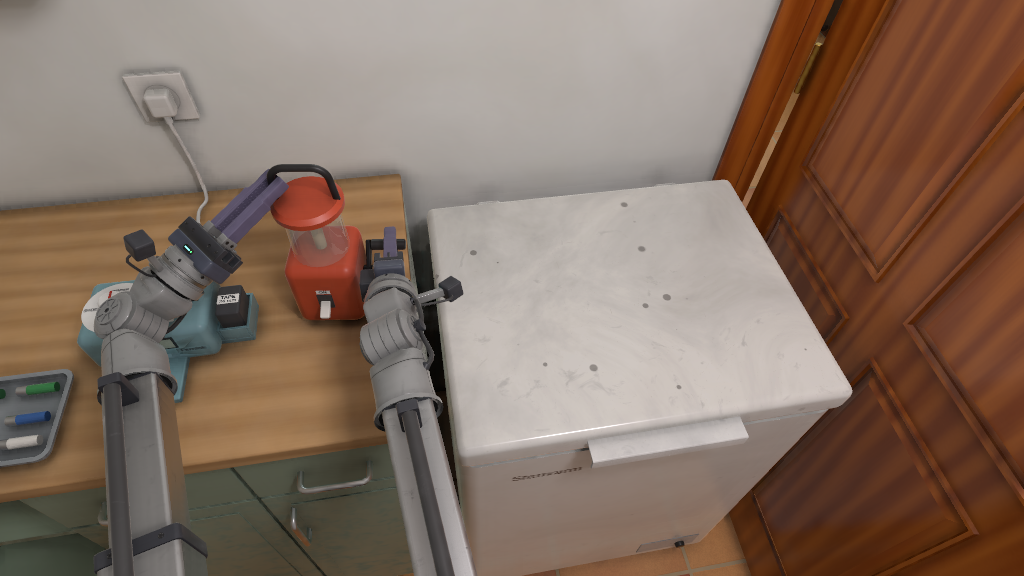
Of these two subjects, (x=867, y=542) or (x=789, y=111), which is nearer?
(x=867, y=542)

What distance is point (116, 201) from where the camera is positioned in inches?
42.58

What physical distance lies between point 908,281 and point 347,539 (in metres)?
1.079

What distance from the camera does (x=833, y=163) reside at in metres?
1.065

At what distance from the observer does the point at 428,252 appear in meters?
1.346

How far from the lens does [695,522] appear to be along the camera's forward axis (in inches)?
54.42

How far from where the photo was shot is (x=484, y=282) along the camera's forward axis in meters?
1.031

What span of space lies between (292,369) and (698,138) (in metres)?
0.891

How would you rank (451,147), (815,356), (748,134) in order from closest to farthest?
(815,356) → (451,147) → (748,134)

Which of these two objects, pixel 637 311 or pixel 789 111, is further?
pixel 789 111

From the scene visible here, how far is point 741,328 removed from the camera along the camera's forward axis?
3.243ft

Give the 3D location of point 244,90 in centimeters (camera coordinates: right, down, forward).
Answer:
(-43.2, -31.9, 96.8)

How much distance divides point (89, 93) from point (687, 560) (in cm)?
163.5

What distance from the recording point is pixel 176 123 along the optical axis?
99.2 cm

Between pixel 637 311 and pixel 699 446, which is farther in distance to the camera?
pixel 637 311

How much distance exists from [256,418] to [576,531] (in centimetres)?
73.3

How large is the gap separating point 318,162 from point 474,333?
44.7cm

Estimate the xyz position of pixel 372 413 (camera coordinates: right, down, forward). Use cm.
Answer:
(-19.6, 17.6, 84.0)

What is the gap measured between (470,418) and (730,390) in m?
0.398

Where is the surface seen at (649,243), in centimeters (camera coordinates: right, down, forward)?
(25.3, -8.2, 110.1)

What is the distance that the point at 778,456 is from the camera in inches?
43.69

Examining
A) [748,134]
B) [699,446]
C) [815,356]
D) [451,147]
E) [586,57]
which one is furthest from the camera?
[748,134]

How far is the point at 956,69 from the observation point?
802 millimetres
